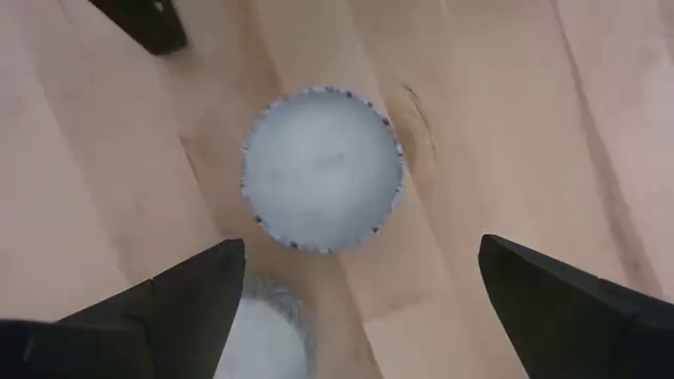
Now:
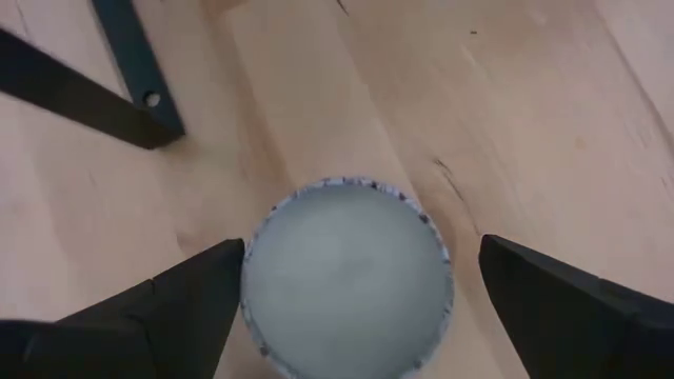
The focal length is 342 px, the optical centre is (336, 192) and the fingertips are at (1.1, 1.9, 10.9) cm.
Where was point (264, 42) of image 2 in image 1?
out of view
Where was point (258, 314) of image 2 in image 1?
[253, 192]
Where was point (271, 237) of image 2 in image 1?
[265, 132]
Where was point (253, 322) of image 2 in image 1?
[249, 198]
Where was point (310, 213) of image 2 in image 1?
[297, 114]
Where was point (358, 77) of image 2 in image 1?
[347, 10]
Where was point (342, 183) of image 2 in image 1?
[324, 90]
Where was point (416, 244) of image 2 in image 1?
[378, 143]
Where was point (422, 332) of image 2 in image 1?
[378, 207]
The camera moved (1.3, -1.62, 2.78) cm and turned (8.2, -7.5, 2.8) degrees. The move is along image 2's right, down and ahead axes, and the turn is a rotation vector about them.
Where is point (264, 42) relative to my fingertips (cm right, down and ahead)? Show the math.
Same point in image 1: out of view, so can't triangulate
Depth ≈ 13.6 cm
Right of the camera = (x - centre x) · depth / focal length = (264 - 336) · 13.6 / 342 = -2.9 cm
Down from the camera = (y - centre y) · depth / focal length = (42 - 192) · 13.6 / 342 = -6.0 cm
From the fingertips = (right, down, depth) - fingertips = (-2.9, -6.0, 13.6) - (1.1, 1.9, 10.9) = (-4.0, -7.9, 2.7) cm
Between the fingers? no
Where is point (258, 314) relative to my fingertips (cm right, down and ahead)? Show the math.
Same point in image 1: (253, 192)
Lens distortion: small
Corrected for the turn = (253, 192) rotated by (-8.2, 7.5, -2.8) degrees = (300, 244)
Shift in y = 244 - 314 = -70 px
Pixels from centre = 244 - 192 = 52 px
Depth = (focal length · move down - pixels from centre · move ahead) / shift = (342 · (-1.62) - 52 · 2.78) / (-70) = (-554.04 - 144.56) / (-70) = -698.6 / (-70) = 10.0 cm
Right of the camera = (x - centre x) · depth / focal length = (258 - 336) · 10.0 / 342 = -2.3 cm
Down from the camera = (y - centre y) · depth / focal length = (314 - 192) · 10.0 / 342 = 3.6 cm
From the fingertips = (right, down, depth) - fingertips = (-2.3, 3.6, 10.0) - (1.1, 1.9, 10.9) = (-3.4, 1.7, -0.9) cm
Between the fingers? maybe
